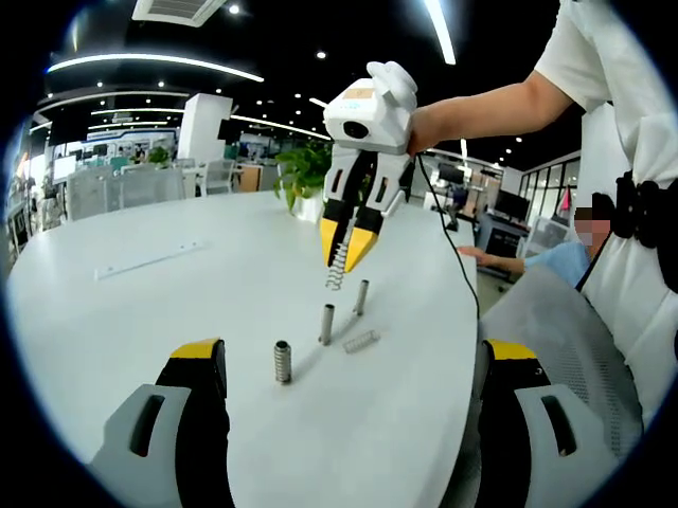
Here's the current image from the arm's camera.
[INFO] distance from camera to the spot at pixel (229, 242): 19.6 in
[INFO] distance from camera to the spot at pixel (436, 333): 12.5 in
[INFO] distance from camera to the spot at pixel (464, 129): 8.7 in
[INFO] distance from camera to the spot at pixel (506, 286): 90.1 in
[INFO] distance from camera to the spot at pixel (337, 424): 6.4 in
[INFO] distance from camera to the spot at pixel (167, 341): 7.6 in
